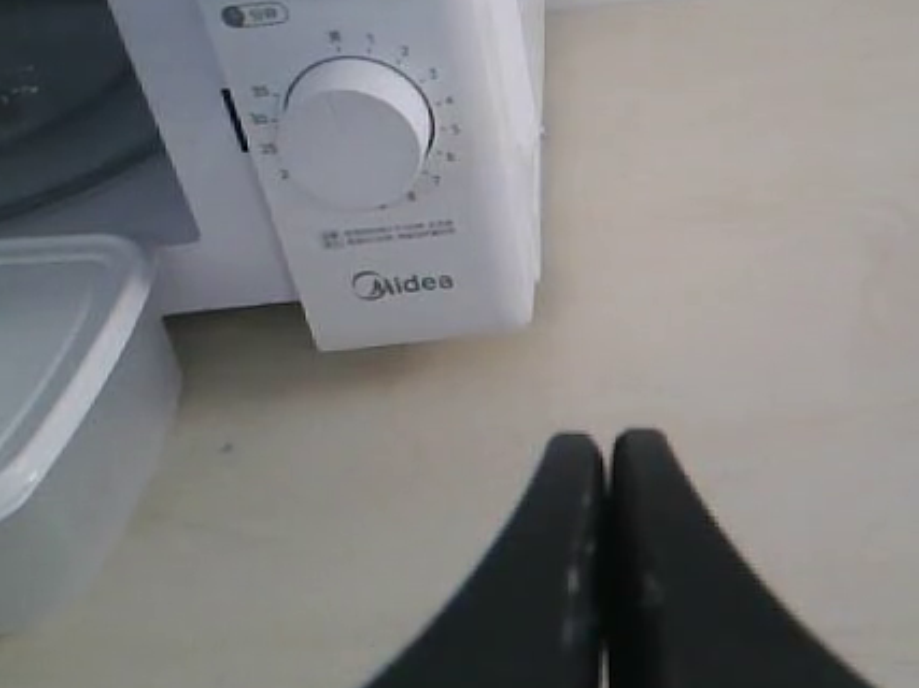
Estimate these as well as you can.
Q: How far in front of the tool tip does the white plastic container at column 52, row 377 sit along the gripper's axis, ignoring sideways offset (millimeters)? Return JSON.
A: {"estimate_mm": 200}
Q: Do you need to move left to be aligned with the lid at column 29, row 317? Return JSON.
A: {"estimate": true}
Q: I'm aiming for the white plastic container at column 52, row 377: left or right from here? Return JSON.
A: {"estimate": "left"}
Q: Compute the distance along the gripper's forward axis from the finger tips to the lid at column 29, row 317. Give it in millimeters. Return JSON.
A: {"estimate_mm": 230}
